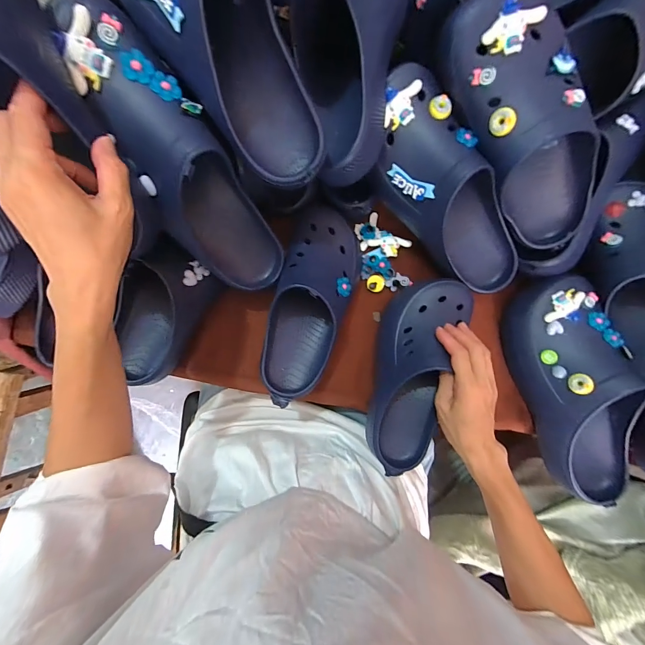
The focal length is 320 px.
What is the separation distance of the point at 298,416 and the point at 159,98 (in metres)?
0.454

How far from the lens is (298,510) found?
1.060ft

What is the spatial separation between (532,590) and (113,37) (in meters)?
0.659

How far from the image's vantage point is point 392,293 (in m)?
0.473

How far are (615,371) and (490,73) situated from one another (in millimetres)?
373

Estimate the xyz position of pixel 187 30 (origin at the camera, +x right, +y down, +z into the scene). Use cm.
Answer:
(-10.9, -23.5, 25.7)

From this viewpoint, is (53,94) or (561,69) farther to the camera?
(561,69)

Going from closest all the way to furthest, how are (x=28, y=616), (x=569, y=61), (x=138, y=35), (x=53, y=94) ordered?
(x=28, y=616) → (x=53, y=94) → (x=138, y=35) → (x=569, y=61)

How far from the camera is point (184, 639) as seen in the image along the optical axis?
0.187m

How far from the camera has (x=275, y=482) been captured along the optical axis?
42.2 centimetres

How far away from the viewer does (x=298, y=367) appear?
0.430 meters

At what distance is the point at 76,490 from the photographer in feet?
0.899

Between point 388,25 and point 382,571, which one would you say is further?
point 388,25

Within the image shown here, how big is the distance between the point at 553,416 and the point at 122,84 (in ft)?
1.997

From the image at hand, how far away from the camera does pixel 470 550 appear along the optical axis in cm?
57.7

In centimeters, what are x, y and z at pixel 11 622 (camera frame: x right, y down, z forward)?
(-17.8, 17.1, 18.2)

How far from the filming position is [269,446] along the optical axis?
46.7 centimetres

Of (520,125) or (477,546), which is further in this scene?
(477,546)

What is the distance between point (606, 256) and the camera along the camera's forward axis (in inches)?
17.22

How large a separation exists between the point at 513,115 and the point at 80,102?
39.2cm

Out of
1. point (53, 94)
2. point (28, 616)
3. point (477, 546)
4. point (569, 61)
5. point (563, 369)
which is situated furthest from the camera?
point (477, 546)

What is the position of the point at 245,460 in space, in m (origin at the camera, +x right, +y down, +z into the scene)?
(-0.110, 0.196, 0.455)

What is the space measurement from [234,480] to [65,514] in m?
0.219
